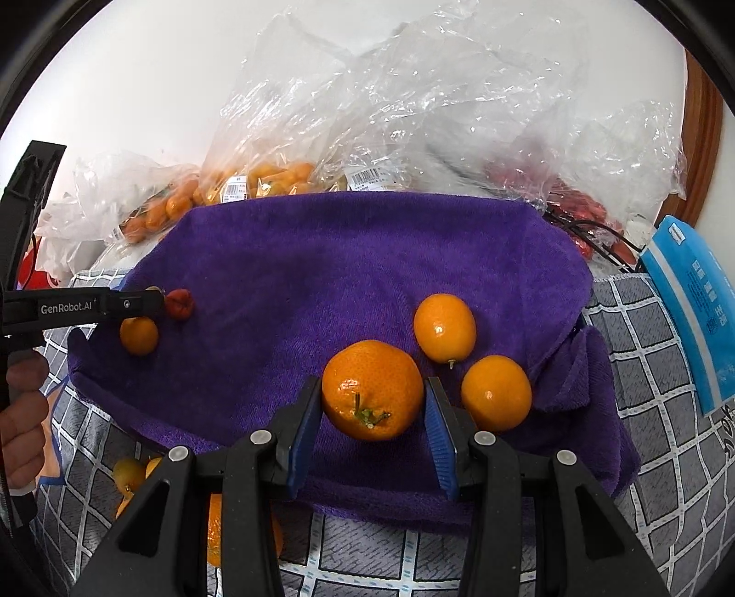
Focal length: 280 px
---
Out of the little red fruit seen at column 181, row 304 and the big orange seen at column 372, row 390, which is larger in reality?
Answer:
the big orange
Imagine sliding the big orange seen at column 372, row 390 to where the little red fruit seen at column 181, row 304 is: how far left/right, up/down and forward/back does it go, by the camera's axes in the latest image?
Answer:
left: 0.140 m / up: 0.034 m / forward: 0.074 m
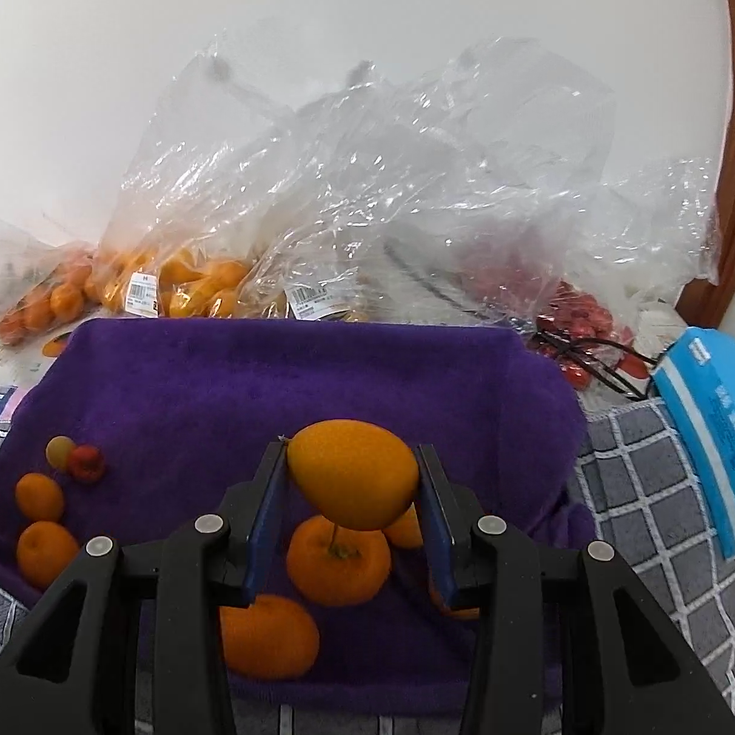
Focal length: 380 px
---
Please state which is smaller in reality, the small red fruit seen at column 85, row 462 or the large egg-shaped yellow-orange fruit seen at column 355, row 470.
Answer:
the small red fruit
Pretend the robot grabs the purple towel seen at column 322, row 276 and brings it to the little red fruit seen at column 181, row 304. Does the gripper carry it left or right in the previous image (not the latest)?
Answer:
left
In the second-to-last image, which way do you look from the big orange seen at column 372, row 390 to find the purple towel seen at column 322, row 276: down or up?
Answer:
up
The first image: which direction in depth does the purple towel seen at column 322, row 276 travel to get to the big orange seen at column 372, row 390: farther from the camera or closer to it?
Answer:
closer
